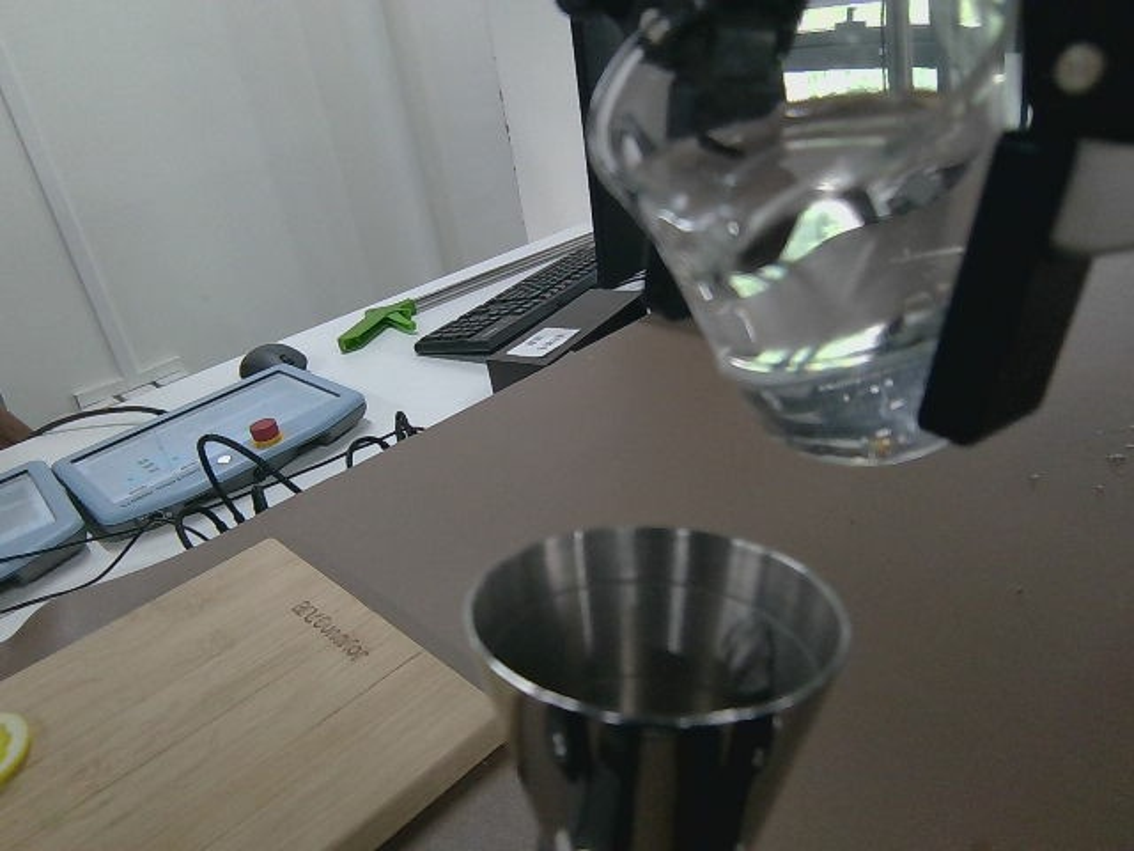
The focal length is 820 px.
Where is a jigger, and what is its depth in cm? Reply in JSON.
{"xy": [660, 663], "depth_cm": 12.4}
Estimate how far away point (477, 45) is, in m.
2.119
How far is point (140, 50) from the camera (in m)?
2.171
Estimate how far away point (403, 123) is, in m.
2.374
